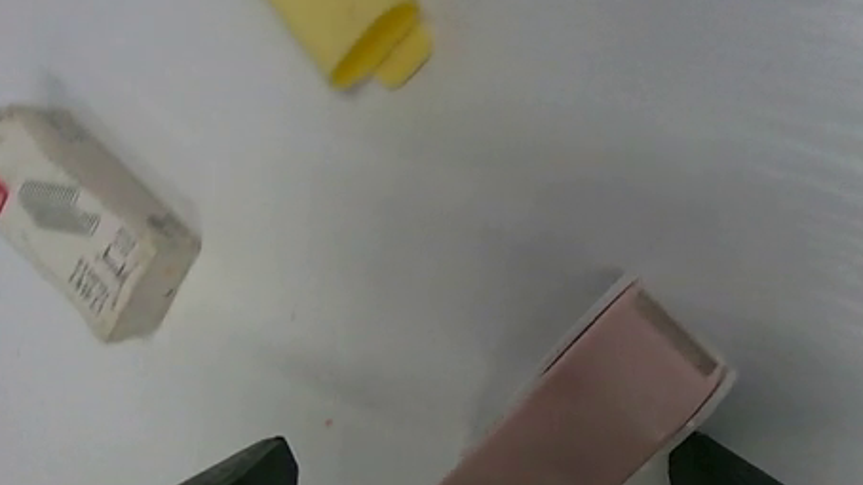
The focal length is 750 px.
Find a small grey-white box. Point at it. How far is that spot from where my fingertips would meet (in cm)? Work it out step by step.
Where the fingertips would meet: pixel (480, 452), depth: about 14.9 cm
Small grey-white box: pixel (90, 248), depth: about 17.5 cm
Forward = object depth - fingertip depth = 17.5 - 14.9 = 2.6 cm
Right of the fingertips: about -9.2 cm
Down from the fingertips: about -4.4 cm
Distance = sqrt(forward^2 + right^2 + down^2) = sqrt(2.6^2 + (-9.2)^2 + (-4.4)^2) = 10.5 cm
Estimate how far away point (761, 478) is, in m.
0.116
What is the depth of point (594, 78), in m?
0.141
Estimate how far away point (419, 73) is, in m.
0.152
